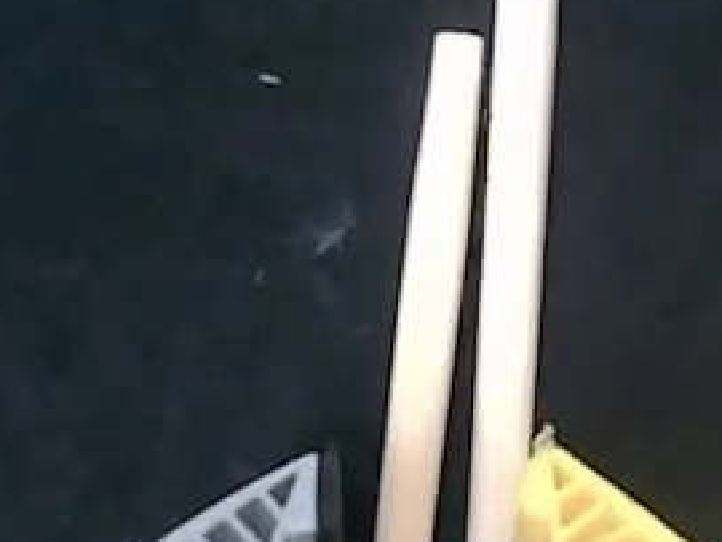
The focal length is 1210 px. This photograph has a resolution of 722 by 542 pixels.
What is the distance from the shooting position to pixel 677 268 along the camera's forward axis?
12.4cm

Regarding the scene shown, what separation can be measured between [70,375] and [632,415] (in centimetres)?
6.0

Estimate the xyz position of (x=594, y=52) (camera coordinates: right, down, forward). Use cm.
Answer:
(2.4, -2.2, 12.2)

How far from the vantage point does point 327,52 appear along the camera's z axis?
125mm

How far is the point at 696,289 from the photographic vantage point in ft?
0.408

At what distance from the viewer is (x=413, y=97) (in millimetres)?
125

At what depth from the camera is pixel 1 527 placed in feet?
0.441

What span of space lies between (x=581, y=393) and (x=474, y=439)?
1.3 cm

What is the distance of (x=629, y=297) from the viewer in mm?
125

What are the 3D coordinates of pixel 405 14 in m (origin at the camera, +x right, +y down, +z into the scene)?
(0.004, -0.026, 0.124)

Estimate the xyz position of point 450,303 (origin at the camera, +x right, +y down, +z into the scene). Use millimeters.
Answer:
(9, 3, 128)

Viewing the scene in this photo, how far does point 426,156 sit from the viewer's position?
0.411 feet

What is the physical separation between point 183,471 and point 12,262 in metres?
0.029

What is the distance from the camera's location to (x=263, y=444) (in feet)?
0.432

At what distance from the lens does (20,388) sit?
13.2cm

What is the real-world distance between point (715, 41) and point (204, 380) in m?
0.063

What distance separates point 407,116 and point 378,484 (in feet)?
0.130
